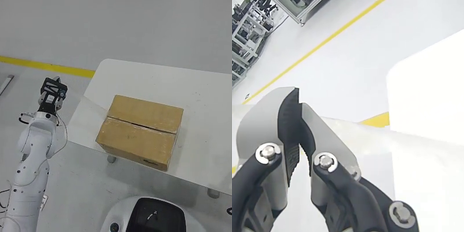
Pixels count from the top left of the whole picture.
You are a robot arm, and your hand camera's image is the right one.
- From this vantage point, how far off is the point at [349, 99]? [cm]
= 179.0
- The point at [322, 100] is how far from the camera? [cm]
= 202.4
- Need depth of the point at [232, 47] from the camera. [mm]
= 4420
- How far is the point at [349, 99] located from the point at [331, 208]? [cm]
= 171.1
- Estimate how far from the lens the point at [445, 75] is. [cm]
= 54.5
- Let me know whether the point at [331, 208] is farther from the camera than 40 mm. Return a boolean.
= True
